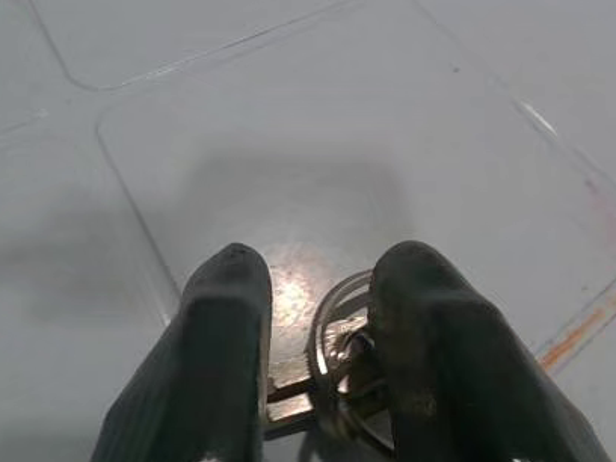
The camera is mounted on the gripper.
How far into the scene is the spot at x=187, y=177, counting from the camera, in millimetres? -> I'd estimate 132 mm.
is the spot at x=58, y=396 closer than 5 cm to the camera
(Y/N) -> N
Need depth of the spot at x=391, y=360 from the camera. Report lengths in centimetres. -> Roughly 8.2 cm.
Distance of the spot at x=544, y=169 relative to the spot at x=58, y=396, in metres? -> It comes to 0.118 m.
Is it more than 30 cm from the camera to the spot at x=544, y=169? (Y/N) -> N
